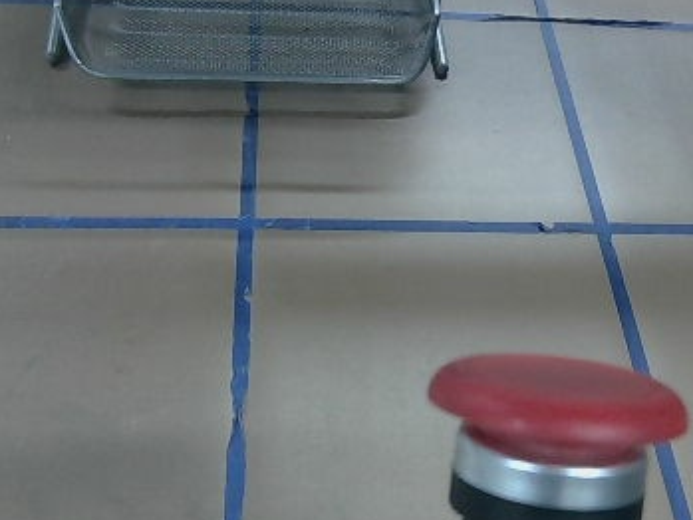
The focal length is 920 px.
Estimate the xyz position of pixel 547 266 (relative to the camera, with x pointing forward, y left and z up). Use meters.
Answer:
(0.596, -0.131, -0.004)

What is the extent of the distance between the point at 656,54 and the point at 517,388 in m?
0.695

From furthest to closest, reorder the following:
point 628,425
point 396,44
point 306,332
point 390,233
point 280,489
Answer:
point 396,44 > point 390,233 > point 306,332 > point 280,489 > point 628,425

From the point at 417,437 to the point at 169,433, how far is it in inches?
5.29

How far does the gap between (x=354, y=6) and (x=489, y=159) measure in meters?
0.183

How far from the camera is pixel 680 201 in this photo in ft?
2.106

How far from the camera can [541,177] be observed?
25.68 inches

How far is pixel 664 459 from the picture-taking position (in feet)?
1.649

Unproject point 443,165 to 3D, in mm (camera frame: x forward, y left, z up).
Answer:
(655, -69, 67)

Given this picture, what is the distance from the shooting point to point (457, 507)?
0.135 meters

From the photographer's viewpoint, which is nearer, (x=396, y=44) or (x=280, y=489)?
(x=280, y=489)

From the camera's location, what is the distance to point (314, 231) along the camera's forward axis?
60.7 cm

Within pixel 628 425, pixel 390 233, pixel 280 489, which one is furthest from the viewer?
pixel 390 233

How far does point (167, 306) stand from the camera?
561mm

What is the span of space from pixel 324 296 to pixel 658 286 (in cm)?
21.8

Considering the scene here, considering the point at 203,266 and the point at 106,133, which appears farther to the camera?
the point at 106,133

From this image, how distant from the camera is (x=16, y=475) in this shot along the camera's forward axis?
48.5 cm

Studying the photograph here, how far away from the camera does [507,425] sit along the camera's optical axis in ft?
0.409

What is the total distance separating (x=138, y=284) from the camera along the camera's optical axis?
571mm

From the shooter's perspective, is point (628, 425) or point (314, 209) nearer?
point (628, 425)

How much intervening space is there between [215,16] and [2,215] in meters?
0.234

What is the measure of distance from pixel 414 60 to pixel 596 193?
17.6cm

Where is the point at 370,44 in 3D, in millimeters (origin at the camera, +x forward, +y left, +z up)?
(722, -19, 165)
